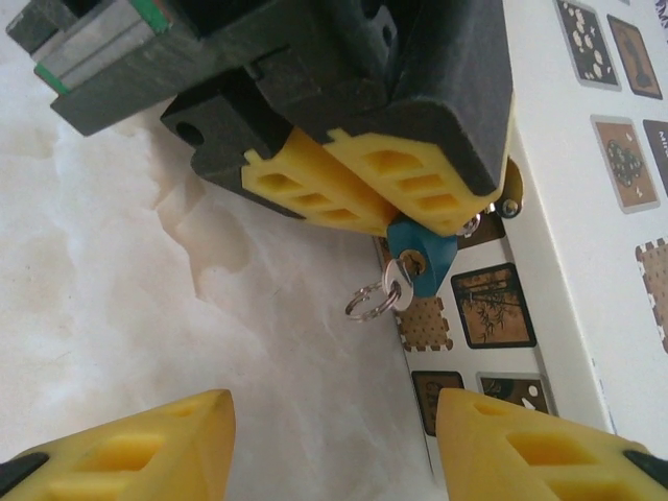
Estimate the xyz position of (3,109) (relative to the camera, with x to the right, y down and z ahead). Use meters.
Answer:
(-0.101, -0.044, 0.124)

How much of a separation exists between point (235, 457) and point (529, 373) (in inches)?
4.06

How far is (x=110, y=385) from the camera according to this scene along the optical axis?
12.4cm

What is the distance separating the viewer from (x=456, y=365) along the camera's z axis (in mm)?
164

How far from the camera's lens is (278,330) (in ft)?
0.515

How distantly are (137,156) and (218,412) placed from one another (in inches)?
3.97

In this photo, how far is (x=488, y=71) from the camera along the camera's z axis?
0.075 metres

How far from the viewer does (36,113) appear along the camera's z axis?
0.420 ft

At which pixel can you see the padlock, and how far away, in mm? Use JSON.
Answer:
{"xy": [427, 249], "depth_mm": 114}

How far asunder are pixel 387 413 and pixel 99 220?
13.4 cm

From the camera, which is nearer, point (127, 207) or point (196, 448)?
point (196, 448)

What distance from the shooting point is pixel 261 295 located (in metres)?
0.156

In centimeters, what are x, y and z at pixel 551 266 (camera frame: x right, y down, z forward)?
(6.4, 0.3, 12.0)

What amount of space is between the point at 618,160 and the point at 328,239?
11.7 centimetres

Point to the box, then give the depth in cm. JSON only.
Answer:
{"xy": [548, 231], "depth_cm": 11.9}

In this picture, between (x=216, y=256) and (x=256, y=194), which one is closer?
(x=256, y=194)

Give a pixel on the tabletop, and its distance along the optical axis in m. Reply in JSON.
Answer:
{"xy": [126, 283], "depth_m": 0.132}

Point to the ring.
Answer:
(371,301)

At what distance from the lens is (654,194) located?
0.166m

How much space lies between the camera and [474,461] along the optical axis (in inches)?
2.85

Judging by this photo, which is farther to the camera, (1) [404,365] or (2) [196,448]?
(1) [404,365]
